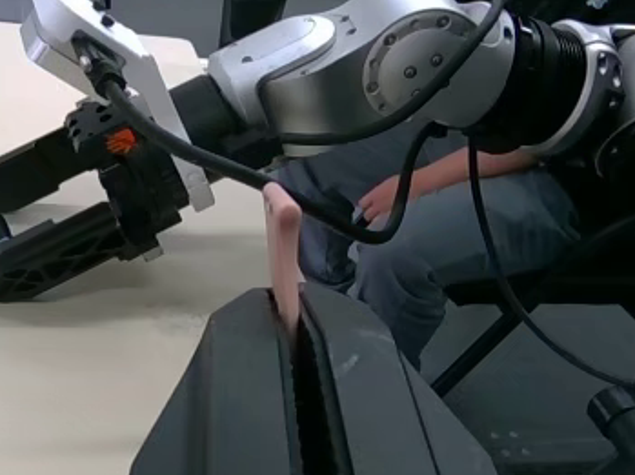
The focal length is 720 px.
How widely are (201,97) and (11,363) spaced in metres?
0.136

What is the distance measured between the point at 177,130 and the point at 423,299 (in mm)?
739

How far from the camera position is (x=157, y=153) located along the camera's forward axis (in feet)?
0.960

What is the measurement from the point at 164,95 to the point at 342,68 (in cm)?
7.5

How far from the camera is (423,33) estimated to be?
302mm

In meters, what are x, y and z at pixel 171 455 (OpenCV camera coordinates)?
(-0.014, 0.020, 0.066)

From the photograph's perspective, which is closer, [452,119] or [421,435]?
[421,435]

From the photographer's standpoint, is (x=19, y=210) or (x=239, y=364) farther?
(x=19, y=210)

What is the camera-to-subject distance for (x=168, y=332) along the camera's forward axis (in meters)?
0.300

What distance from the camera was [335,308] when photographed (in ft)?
0.282

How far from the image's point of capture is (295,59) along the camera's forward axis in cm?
30.7

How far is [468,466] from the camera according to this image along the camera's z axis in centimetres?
6.8

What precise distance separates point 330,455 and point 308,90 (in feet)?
0.832

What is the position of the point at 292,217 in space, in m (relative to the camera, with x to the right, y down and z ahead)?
(-0.004, -0.003, 0.091)

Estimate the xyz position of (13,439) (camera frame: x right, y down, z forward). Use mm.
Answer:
(-103, 69, 232)

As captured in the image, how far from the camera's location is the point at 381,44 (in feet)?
0.987

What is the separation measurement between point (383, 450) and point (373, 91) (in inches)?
10.19

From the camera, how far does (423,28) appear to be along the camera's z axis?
11.88 inches

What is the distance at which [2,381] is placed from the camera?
252 millimetres

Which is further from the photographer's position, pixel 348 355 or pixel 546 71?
pixel 546 71
